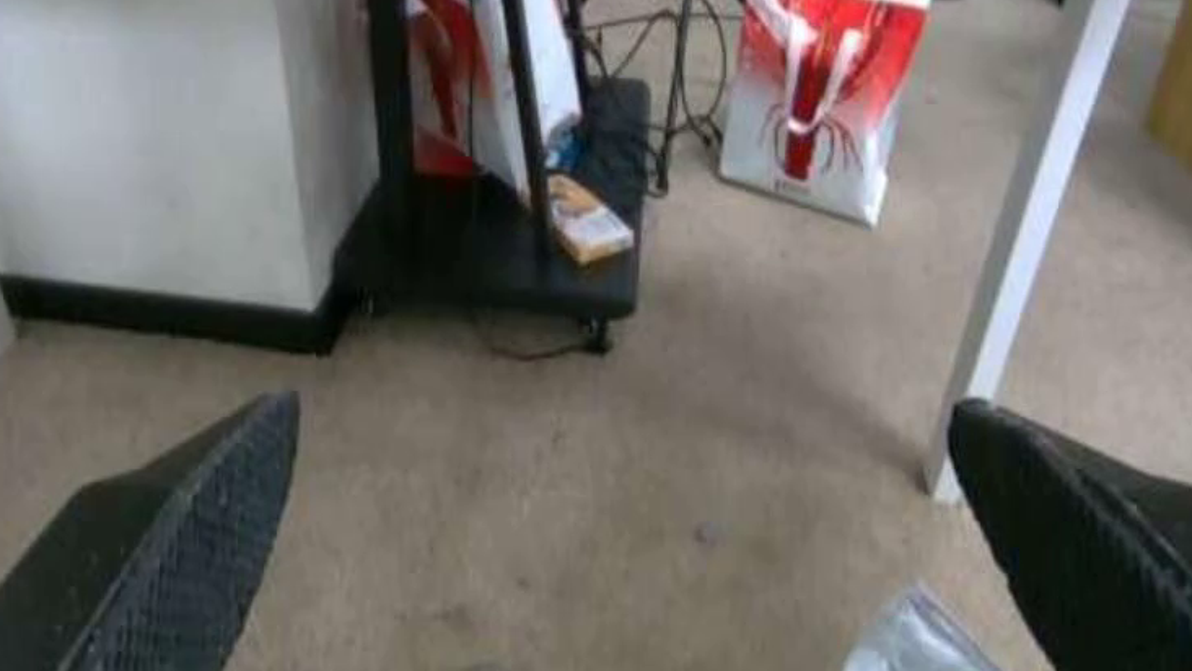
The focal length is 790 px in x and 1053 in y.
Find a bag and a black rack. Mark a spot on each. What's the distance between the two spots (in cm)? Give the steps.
Bag: at (829, 30), depth ≈ 128.7 cm
Black rack: at (433, 241), depth ≈ 112.1 cm
Offset in the image plane ≈ 68.1 cm
Depth offset = 128.7 - 112.1 = 16.6 cm
Distance = √(offset in the image plane² + depth offset²) = √(68.1² + 16.6²) = 70.1 cm
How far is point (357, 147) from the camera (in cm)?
114.7
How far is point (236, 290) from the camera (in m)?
1.04
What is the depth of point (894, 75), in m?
1.27
